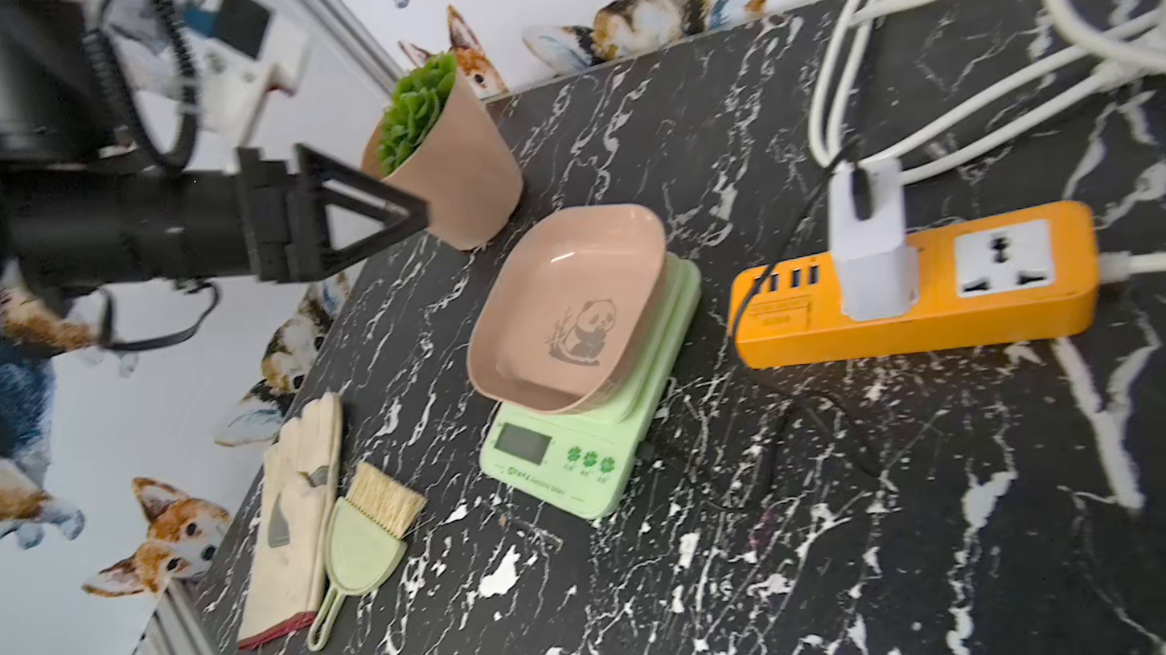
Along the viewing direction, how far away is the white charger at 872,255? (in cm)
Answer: 23.7
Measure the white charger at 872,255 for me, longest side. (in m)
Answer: 0.071
